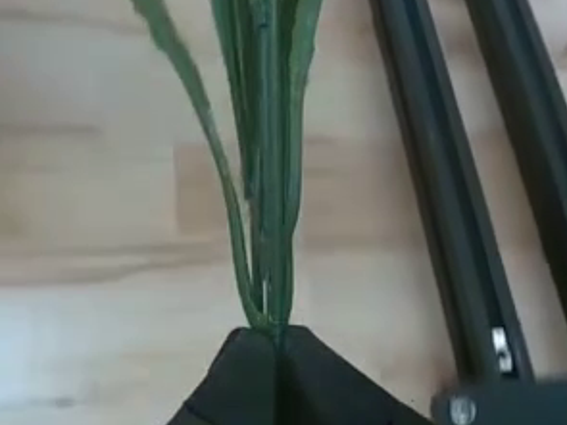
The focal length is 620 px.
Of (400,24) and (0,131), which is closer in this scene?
(0,131)

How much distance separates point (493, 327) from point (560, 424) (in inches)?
1.60

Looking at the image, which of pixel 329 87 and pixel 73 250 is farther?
pixel 329 87

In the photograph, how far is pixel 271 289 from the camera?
110 millimetres

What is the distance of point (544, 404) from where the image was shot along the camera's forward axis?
0.232 meters

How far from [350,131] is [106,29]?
0.409ft

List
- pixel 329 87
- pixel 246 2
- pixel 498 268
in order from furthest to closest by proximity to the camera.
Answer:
pixel 329 87, pixel 498 268, pixel 246 2

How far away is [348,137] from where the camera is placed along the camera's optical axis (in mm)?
295

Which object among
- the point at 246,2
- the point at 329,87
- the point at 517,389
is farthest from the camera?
the point at 329,87

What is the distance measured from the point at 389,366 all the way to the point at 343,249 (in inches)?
2.04

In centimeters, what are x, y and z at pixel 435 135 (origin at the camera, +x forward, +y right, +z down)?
(28.9, 6.6, -3.4)

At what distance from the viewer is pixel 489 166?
0.302 metres

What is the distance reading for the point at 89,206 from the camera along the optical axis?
252mm

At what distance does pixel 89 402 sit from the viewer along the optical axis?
218 mm

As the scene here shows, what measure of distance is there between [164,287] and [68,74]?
0.111 metres

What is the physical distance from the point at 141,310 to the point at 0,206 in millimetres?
72

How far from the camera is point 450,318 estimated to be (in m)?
0.261

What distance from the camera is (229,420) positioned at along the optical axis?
0.227 feet

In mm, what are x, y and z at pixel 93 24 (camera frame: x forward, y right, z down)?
(292, -91, -89)

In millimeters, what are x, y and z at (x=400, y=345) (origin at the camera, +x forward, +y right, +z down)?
(255, 46, 54)

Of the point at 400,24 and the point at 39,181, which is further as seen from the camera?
the point at 400,24

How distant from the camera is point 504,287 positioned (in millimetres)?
258

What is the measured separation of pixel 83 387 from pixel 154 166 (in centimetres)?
9.8
